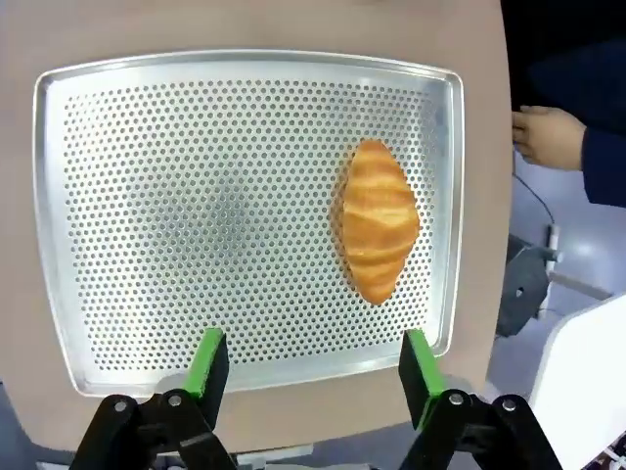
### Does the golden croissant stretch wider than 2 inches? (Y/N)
Y

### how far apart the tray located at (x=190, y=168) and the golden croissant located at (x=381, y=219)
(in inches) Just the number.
6.4

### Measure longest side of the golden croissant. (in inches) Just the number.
5.6

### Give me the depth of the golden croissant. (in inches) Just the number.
11.0

